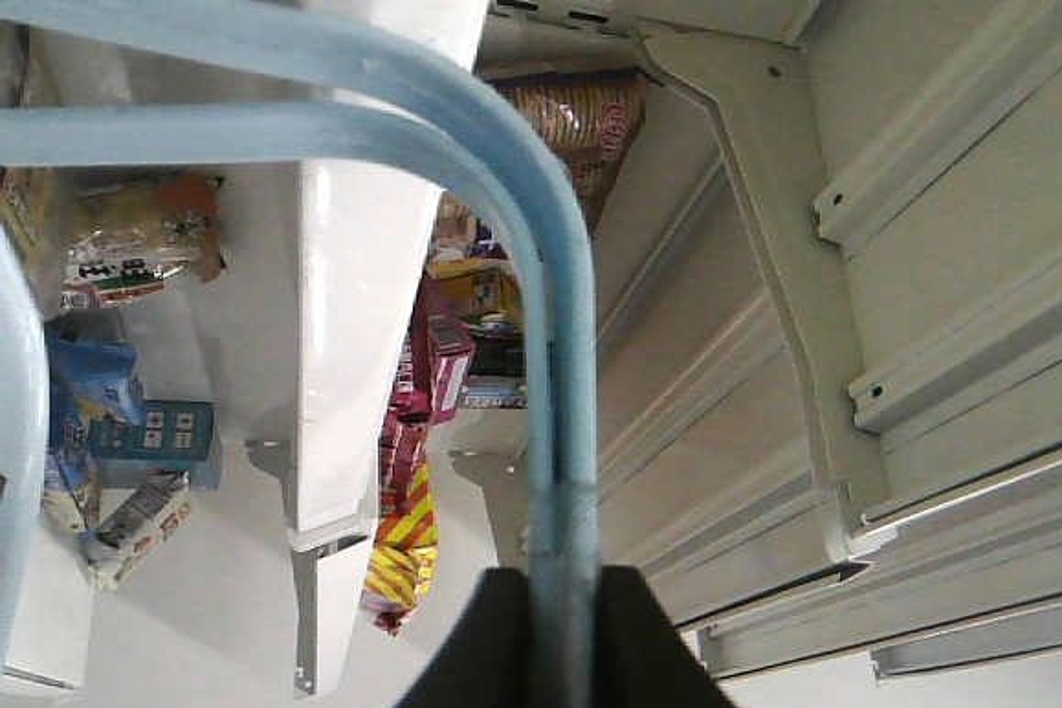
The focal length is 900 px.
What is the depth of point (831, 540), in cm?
48.5
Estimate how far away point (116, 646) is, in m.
1.288
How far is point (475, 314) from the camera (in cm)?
75.2
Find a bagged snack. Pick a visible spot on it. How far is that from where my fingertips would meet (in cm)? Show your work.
Where the fingertips would meet: pixel (568, 636), depth ~ 12.0 cm
Bagged snack: pixel (149, 518), depth ~ 111.4 cm
Forward = object depth - fingertip depth = 111.4 - 12.0 = 99.4 cm
Right of the fingertips ~ -51.0 cm
Down from the fingertips ~ 10.0 cm
Distance = sqrt(forward**2 + right**2 + down**2) = sqrt(99.4**2 + (-51.0)**2 + 10.0**2) = 112.2 cm
